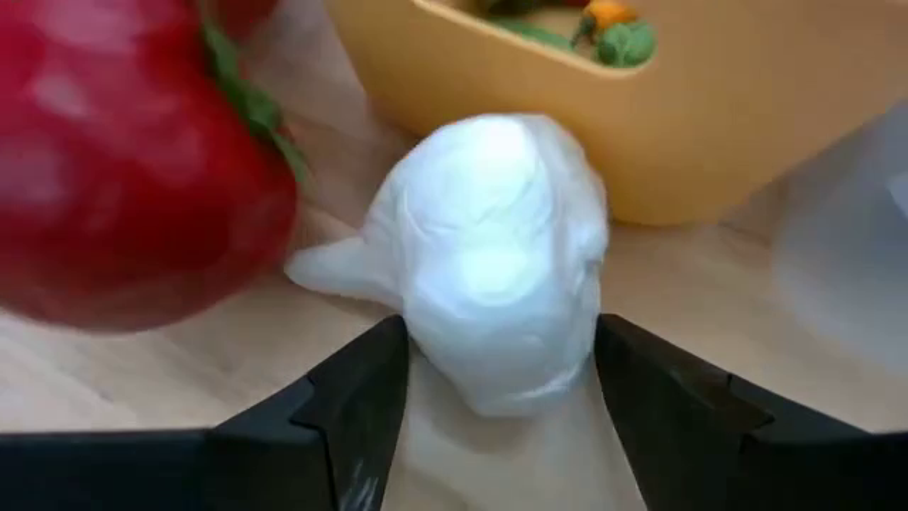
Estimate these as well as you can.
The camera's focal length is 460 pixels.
Operator: Which side of the frame, left or right, would you cut away to lose the red tomato at (128, 169) while keeping the white garlic at (490, 256)?
Robot: Left.
Operator: A guess about which side of the red tomato at (128, 169) the white garlic at (490, 256) is on turned out incorrect. Which side was guessed, left or right?
Robot: Left.
Operator: Bucketing x into two bins where bin 0 is the right half, which does the part of the orange-yellow basket at (738, 115) fall in, column 1 or column 0?
Robot: Column 0.
Operator: Cropping away the lower part of the picture bit by bit, which of the white garlic at (490, 256) or the red tomato at (128, 169) is the last to remain?
Robot: The red tomato.
Operator: Using the usual image convention with the origin at the top-left corner, which has a greater row index: the red tomato at (128, 169) or the white garlic at (490, 256)?
Robot: The white garlic.
